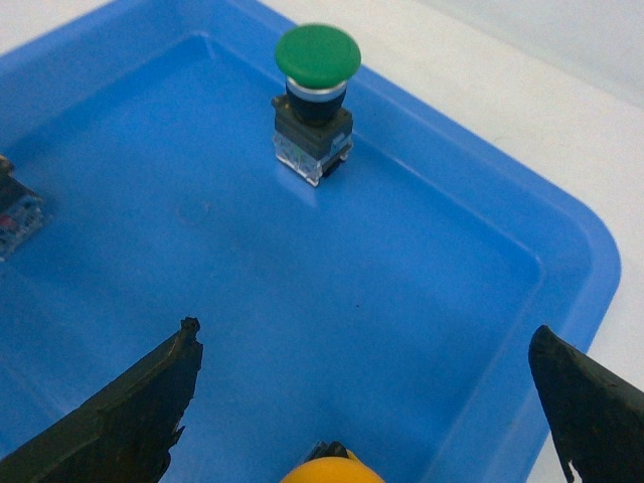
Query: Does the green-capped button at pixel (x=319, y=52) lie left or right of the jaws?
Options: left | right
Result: left
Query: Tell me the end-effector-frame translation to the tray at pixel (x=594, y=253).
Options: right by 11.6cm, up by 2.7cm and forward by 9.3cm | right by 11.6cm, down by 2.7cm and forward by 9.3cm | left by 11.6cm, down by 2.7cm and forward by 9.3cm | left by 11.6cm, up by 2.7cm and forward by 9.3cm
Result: right by 11.6cm, down by 2.7cm and forward by 9.3cm
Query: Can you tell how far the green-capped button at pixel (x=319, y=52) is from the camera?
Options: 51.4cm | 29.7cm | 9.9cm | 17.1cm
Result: 17.1cm
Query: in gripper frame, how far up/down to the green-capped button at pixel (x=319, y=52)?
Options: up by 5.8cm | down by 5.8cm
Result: up by 5.8cm
